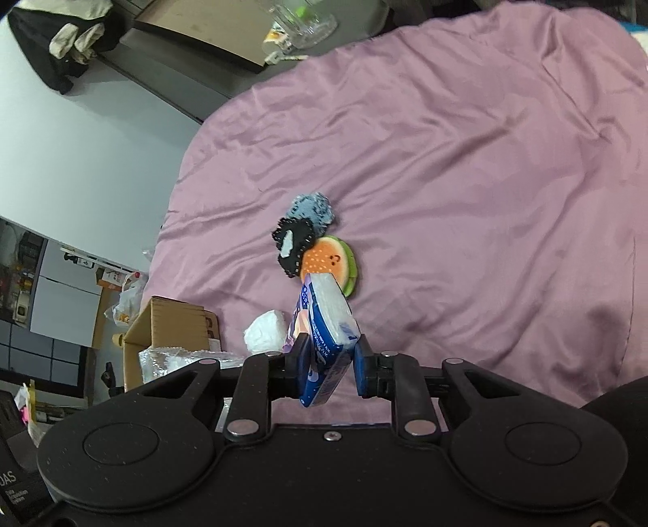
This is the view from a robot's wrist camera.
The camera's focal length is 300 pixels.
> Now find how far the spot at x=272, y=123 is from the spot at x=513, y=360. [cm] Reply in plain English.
From the spot at x=513, y=360 to the spot at x=272, y=123 it is 45.4 cm.
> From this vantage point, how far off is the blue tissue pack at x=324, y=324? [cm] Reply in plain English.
Along the camera's viewing axis, the blue tissue pack at x=324, y=324 is 12.5 cm out.
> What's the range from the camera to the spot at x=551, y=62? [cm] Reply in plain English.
The distance between the lens and the spot at x=551, y=62 is 19.7 cm.
